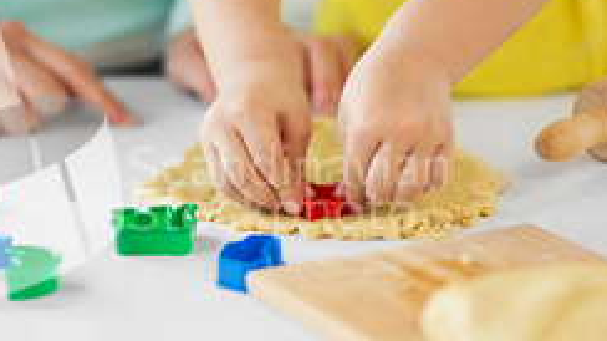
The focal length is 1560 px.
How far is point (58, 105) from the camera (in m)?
1.43
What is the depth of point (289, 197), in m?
1.12
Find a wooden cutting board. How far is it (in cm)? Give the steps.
Pixel: (399, 299)
Endpoints: (250, 289), (603, 260)
Apparent size = √((603 − 250)² + (289 − 260)²) = 354 px
Physical size ≈ 21.7 cm
Distance from the camera = focal length × physical size / apparent size = 1560 × 21.7 / 354 = 95.6 cm
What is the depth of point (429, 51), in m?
1.11
